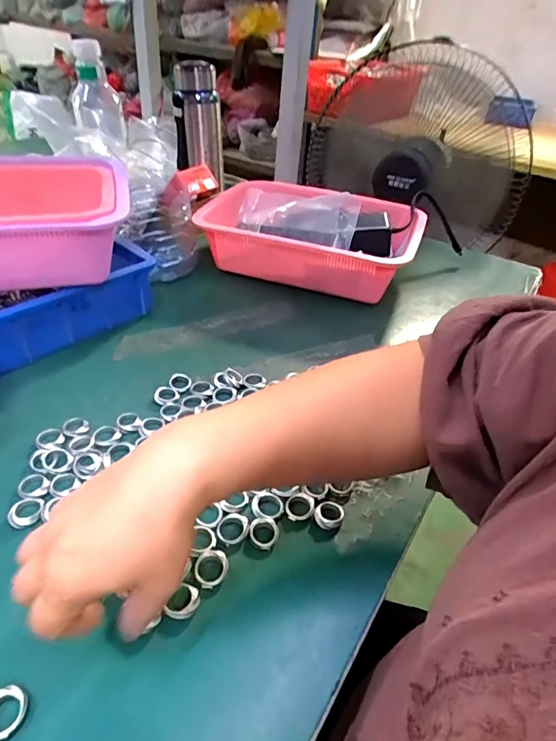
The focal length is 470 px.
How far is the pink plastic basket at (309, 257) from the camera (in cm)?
68.0
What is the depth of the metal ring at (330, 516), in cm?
36.3
